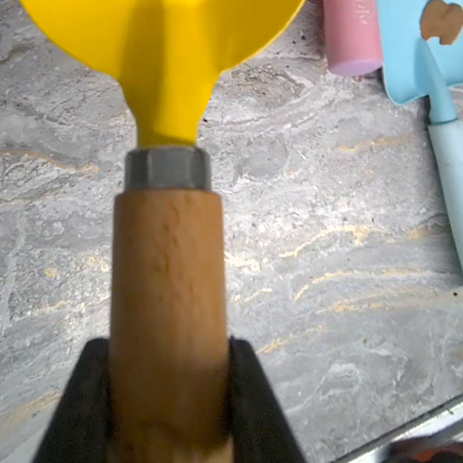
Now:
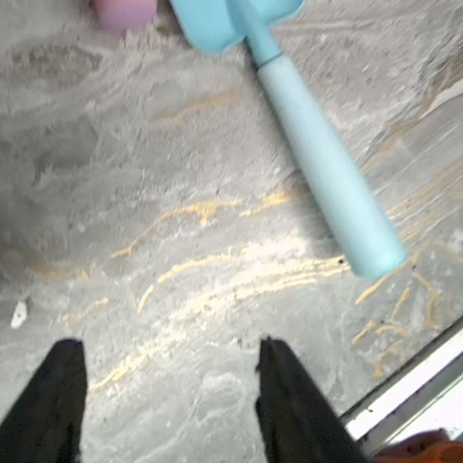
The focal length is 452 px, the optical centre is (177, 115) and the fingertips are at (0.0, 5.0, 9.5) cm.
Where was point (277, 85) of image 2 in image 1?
[450, 144]
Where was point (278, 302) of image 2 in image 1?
[400, 317]
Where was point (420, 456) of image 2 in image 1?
out of view
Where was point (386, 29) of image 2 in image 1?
out of view
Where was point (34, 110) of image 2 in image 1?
[242, 122]
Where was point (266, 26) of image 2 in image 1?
[446, 88]
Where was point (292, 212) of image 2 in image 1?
[427, 247]
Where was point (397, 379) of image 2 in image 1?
out of view
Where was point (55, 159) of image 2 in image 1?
[251, 167]
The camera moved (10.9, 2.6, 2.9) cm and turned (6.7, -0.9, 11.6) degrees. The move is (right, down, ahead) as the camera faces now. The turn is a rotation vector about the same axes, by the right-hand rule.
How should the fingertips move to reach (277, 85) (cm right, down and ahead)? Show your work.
Same point in image 1: (450, 144)
Lens distortion: small
Corrected for the turn = (450, 144) rotated by (-6.7, 0.9, -11.6) degrees = (467, 140)
Parallax in x = 467 − 277 = 190 px
Pixels from centre = 467 − 177 = 290 px
Depth = (focal length × move right − pixels from centre × move ahead) ÷ parallax = (452 × 10.9 − 290 × 2.9) ÷ 190 = (4926.8 − 841) ÷ 190 = 4085.8 ÷ 190 = 21.5 cm
Right of the camera = (x − centre x) × depth ÷ focal length = (277 − 177) × 21.5 ÷ 452 = 4.8 cm
Down from the camera = (y − centre y) × depth ÷ focal length = (85 − 115) × 21.5 ÷ 452 = -1.4 cm
From the fingertips = (right, down, depth) − fingertips = (4.8, -1.4, 21.5) − (0.0, 5.0, 9.5) = (4.8, -6.4, 12.0) cm
If I closed now, would that point be between the fingertips? no
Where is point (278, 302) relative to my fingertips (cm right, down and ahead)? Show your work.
Same point in image 1: (400, 317)
Lens distortion: small
Corrected for the turn = (400, 317) rotated by (-6.7, 0.9, -11.6) degrees = (466, 331)
Parallax in x = 466 − 278 = 188 px
Pixels from centre = 466 − 177 = 289 px
Depth = (focal length × move right − pixels from centre × move ahead) ÷ parallax = (452 × 10.9 − 289 × 2.9) ÷ 188 = (4926.8 − 838.1) ÷ 188 = 4088.7 ÷ 188 = 21.7 cm
Right of the camera ≈ 4.9 cm
Down from the camera ≈ 8.5 cm
From the fingertips = (right, down, depth) − fingertips = (4.9, 8.5, 21.7) − (0.0, 5.0, 9.5) = (4.9, 3.5, 12.2) cm
If I closed now, would that point be between the fingertips? no
